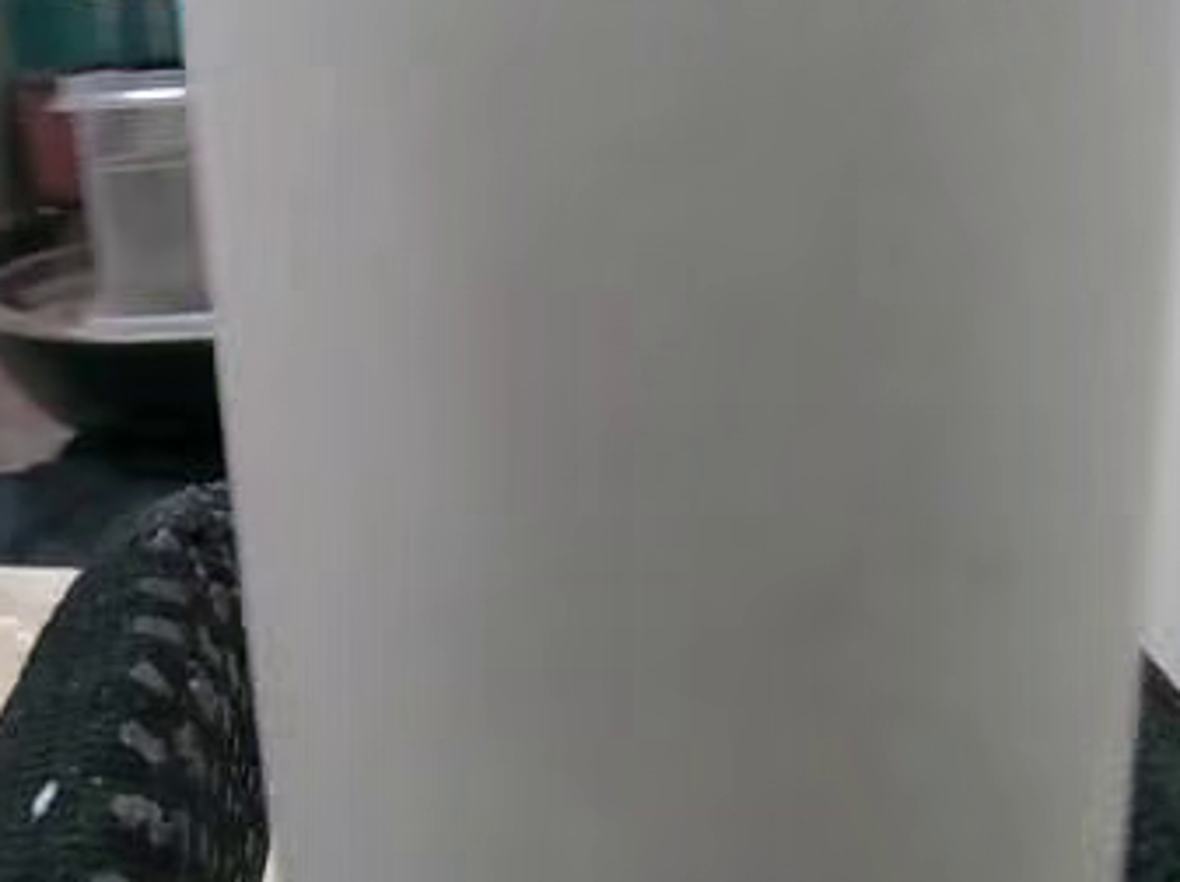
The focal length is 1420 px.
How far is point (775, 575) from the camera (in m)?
0.054
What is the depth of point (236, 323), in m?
0.060
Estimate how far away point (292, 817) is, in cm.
6.0
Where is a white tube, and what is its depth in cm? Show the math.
Pixel: (691, 463)
Opposite edges: (232, 458), (1153, 458)
Apparent span = 1153 − 232 = 921 px
True span ≈ 3.8 cm
Distance from the camera = focal length × true span ÷ apparent span = 1420 × 3.8 ÷ 921 = 5.9 cm
